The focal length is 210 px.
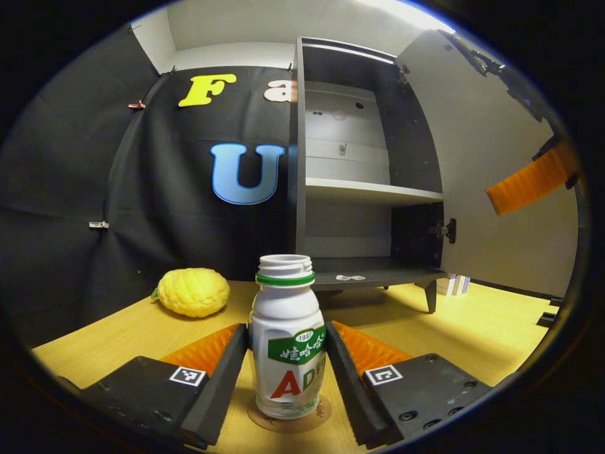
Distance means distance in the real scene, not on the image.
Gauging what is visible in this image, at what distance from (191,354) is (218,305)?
37.1cm

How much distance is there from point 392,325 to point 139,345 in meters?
0.54

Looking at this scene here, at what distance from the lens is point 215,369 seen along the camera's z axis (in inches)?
2.75

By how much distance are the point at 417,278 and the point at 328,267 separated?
0.23 m

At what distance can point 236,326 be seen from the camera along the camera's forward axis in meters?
0.13

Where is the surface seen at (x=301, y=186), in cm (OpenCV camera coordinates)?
(-0.1, -7.9, 34.0)

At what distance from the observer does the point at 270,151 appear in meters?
0.80

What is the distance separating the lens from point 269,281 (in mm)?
112

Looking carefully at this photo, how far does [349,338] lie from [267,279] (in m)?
0.07

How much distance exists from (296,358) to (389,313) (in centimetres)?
46.5

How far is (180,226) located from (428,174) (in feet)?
2.93

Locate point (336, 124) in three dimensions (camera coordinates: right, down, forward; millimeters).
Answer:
(133, -430, 655)

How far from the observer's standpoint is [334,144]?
0.65 meters

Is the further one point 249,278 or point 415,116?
point 249,278

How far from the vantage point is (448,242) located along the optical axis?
0.39m

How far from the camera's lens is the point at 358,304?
1.754 ft

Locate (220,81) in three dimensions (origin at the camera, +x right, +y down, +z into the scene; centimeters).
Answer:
(-42.6, -92.4, 76.3)

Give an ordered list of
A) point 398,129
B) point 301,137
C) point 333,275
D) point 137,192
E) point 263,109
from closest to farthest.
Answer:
point 301,137
point 333,275
point 398,129
point 137,192
point 263,109

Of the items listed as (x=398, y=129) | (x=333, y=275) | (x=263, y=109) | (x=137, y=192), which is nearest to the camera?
(x=333, y=275)

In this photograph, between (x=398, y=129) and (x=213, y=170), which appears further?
(x=213, y=170)

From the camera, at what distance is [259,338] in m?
0.11

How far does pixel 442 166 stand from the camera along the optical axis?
15.77 inches

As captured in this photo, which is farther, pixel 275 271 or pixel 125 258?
pixel 125 258
